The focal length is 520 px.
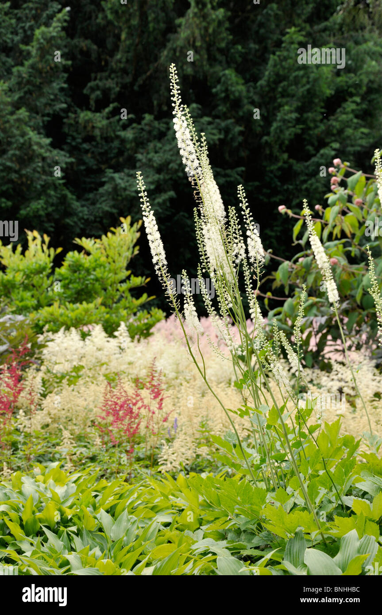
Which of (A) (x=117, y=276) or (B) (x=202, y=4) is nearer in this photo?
(A) (x=117, y=276)

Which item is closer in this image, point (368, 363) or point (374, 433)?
point (374, 433)

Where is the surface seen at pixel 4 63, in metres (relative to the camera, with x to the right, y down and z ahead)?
(-4.78, -6.26, 13.45)

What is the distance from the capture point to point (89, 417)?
12.3ft

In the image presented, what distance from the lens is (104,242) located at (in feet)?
22.2

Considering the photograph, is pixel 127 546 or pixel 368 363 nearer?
pixel 127 546

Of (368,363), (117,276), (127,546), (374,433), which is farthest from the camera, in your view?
(117,276)

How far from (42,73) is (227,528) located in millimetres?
13302

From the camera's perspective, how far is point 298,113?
1400 cm

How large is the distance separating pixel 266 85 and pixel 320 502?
43.5 feet

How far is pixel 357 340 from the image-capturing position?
16.2 ft

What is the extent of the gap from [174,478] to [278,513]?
5.35ft

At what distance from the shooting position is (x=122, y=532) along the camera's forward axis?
2.07m

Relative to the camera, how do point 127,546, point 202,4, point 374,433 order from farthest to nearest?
point 202,4
point 374,433
point 127,546

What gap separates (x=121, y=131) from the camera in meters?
13.7

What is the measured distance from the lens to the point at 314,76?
511 inches

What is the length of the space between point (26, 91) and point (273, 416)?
13.2m

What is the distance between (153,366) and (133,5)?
12.3 m

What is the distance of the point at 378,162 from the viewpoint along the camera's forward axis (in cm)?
209

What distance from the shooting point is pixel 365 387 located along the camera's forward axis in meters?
3.65

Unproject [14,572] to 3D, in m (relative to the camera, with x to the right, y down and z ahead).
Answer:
(-0.60, 0.90, 1.79)

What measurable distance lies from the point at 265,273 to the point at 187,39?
6169 millimetres

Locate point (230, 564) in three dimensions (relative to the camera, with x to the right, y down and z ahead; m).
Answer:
(0.13, 0.83, 1.69)
